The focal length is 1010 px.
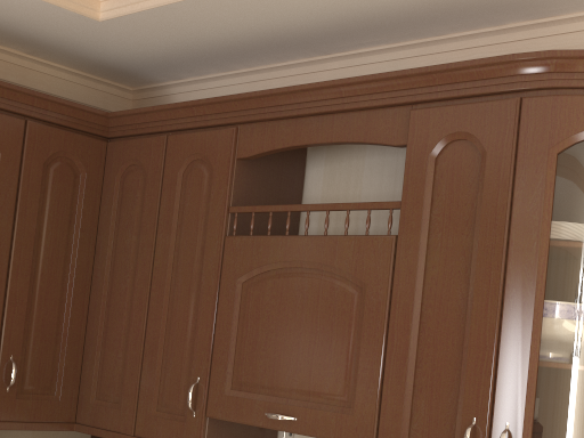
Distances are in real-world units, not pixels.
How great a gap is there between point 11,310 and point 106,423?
1.47ft

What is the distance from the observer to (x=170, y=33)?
299cm

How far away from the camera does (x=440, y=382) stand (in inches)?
89.6

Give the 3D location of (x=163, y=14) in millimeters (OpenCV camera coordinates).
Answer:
(-353, -560, 2819)

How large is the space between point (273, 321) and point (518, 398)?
755mm

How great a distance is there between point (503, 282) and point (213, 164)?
1.03 metres

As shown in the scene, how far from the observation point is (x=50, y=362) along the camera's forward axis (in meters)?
3.12

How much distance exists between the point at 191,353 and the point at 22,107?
0.90 metres

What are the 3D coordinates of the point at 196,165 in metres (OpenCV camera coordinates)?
(-0.28, -0.15, 2.97)

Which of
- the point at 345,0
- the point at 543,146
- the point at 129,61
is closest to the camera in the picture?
the point at 543,146

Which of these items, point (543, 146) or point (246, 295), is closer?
point (543, 146)

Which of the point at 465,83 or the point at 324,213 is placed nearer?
the point at 465,83

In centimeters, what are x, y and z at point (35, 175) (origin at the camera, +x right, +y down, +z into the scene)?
(-78, -13, 309)

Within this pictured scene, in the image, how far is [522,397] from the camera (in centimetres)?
213

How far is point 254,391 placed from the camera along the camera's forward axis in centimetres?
267

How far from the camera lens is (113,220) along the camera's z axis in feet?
10.5

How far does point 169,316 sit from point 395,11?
1.08 m

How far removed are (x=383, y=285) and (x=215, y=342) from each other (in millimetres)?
600

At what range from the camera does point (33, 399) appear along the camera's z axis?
3067mm

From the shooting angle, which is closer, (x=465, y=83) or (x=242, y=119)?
(x=465, y=83)

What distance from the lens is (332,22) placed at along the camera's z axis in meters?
2.74

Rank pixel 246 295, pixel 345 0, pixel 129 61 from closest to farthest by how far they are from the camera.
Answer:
pixel 345 0, pixel 246 295, pixel 129 61

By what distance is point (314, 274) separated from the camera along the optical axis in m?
2.59
